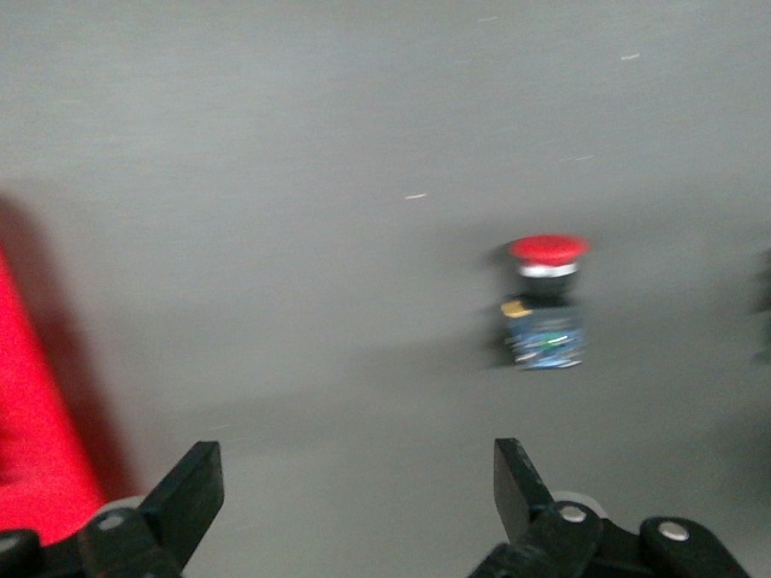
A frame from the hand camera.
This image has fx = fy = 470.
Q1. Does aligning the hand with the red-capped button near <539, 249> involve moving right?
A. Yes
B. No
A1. A

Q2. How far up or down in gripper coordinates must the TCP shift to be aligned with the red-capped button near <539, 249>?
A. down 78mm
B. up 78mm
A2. B

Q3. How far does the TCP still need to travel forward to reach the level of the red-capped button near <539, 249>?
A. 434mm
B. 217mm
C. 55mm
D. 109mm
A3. D

